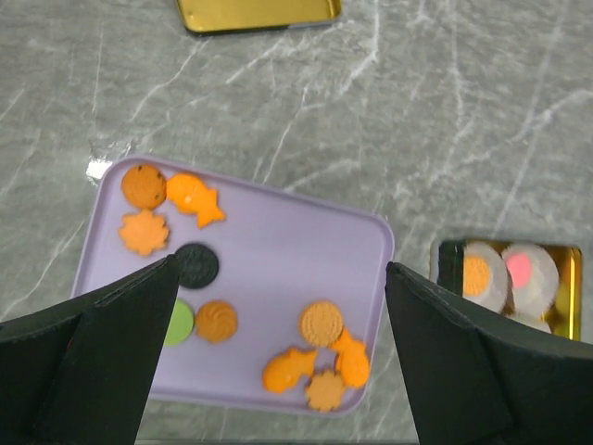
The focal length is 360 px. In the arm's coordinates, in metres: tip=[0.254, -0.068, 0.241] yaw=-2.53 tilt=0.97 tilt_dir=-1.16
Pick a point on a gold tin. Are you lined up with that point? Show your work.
Gold tin: pixel (202, 16)
Going straight down, the gripper lands at: (226, 255)
Offset right in the picture: about -0.031 m
Offset up in the picture: about 0.244 m
Picture right, in the arm's axes = (cos(yaw), sin(yaw)) = (cos(-2.53), sin(-2.53)) = (-0.819, -0.574)
Picture up, in the arm's axes = (-sin(yaw), cos(yaw)) = (0.574, -0.819)
Move = offset right * picture right + offset up * picture up = -0.031 * (-0.819, -0.574) + 0.244 * (0.574, -0.819) = (0.165, -0.182) m
Target = tip + move = (0.254, -0.068) + (0.165, -0.182) = (0.419, -0.250) m
Length of the move = sqrt(0.165^2 + (-0.182)^2) = 0.246 m
Lined up (within 0.02 m)? 0.246 >= 0.02, so no
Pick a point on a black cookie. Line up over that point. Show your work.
Black cookie: pixel (198, 261)
Going straight down, the gripper lands at: (226, 255)
Offset right in the picture: about -0.028 m
Offset up in the picture: about -0.006 m
Picture right, in the arm's axes = (cos(yaw), sin(yaw)) = (cos(-2.53), sin(-2.53)) = (-0.819, -0.574)
Picture up, in the arm's axes = (-sin(yaw), cos(yaw)) = (0.574, -0.819)
Move = offset right * picture right + offset up * picture up = -0.028 * (-0.819, -0.574) + (-0.006) * (0.574, -0.819) = (0.019, 0.021) m
Target = tip + move = (0.254, -0.068) + (0.019, 0.021) = (0.273, -0.047) m
Length of the move = sqrt(0.019^2 + 0.021^2) = 0.028 m
Lined up before moving (within 0.02 m)? 0.028 >= 0.02, so no
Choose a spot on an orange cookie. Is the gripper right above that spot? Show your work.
Orange cookie: pixel (143, 183)
Going straight down, the gripper lands at: (226, 255)
Offset right in the picture: about -0.080 m
Offset up in the picture: about 0.067 m
Picture right, in the arm's axes = (cos(yaw), sin(yaw)) = (cos(-2.53), sin(-2.53)) = (-0.819, -0.574)
Picture up, in the arm's axes = (-sin(yaw), cos(yaw)) = (0.574, -0.819)
Move = offset right * picture right + offset up * picture up = -0.080 * (-0.819, -0.574) + 0.067 * (0.574, -0.819) = (0.104, -0.009) m
Target = tip + move = (0.254, -0.068) + (0.104, -0.009) = (0.358, -0.077) m
Length of the move = sqrt(0.104^2 + (-0.009)^2) = 0.104 m
Lined up (within 0.02 m)? 0.104 >= 0.02, so no
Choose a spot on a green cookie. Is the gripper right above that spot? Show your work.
Green cookie: pixel (182, 317)
Going straight down, the gripper lands at: (226, 255)
Offset right in the picture: about -0.041 m
Offset up in the picture: about -0.060 m
Picture right, in the arm's axes = (cos(yaw), sin(yaw)) = (cos(-2.53), sin(-2.53)) = (-0.819, -0.574)
Picture up, in the arm's axes = (-sin(yaw), cos(yaw)) = (0.574, -0.819)
Move = offset right * picture right + offset up * picture up = -0.041 * (-0.819, -0.574) + (-0.060) * (0.574, -0.819) = (-0.001, 0.073) m
Target = tip + move = (0.254, -0.068) + (-0.001, 0.073) = (0.253, 0.005) m
Length of the move = sqrt((-0.001)^2 + 0.073^2) = 0.073 m
Lined up (within 0.02 m)? 0.073 >= 0.02, so no
